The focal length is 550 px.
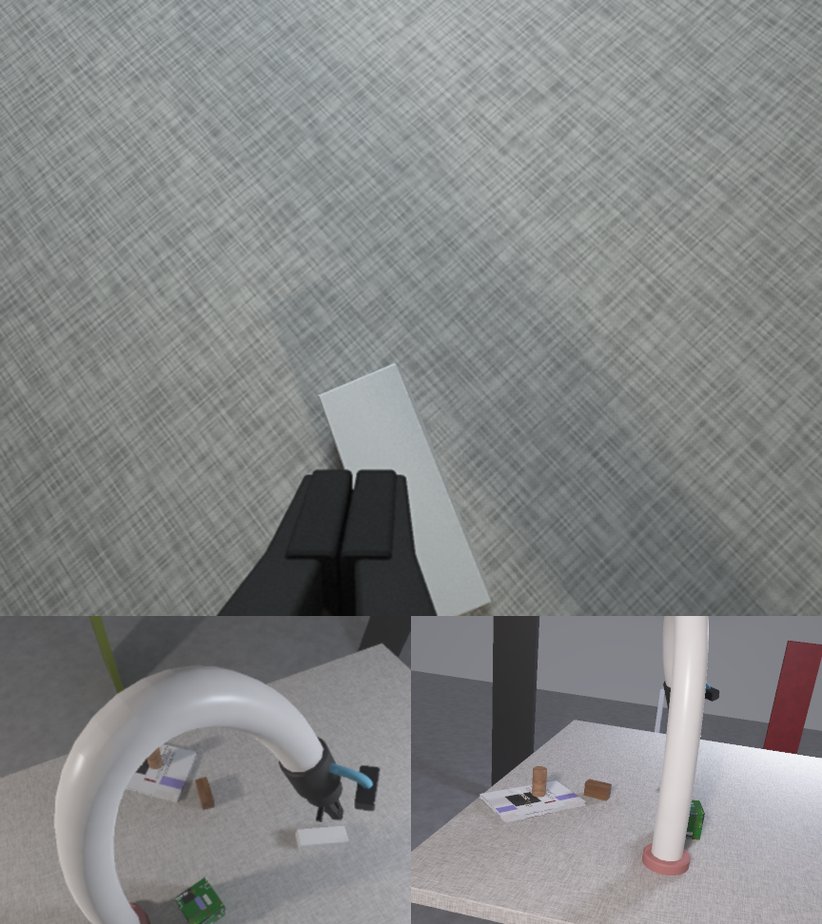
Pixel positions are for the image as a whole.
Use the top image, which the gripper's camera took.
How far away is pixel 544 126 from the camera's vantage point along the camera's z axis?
269 millimetres

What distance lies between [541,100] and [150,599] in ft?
0.950

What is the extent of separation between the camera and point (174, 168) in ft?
0.931

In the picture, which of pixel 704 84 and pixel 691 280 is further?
pixel 704 84

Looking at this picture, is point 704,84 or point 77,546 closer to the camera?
point 77,546

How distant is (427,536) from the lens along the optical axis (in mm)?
207

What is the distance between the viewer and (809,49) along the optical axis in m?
0.264

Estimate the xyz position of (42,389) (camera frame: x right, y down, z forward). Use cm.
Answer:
(-17.6, 3.9, 26.3)

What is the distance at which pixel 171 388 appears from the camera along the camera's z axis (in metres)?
0.257

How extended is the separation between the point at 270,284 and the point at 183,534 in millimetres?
117

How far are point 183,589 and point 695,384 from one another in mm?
235

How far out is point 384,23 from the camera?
29.2 cm

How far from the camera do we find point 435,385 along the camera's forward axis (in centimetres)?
24.5

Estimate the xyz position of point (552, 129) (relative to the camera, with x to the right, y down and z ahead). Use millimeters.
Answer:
(69, -87, 268)

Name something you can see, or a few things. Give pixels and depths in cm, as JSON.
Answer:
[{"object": "block", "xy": [400, 444], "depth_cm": 21.6}]

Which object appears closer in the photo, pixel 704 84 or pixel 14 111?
pixel 704 84

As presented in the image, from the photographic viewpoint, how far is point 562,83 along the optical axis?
273 millimetres

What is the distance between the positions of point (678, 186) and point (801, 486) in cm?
13.6
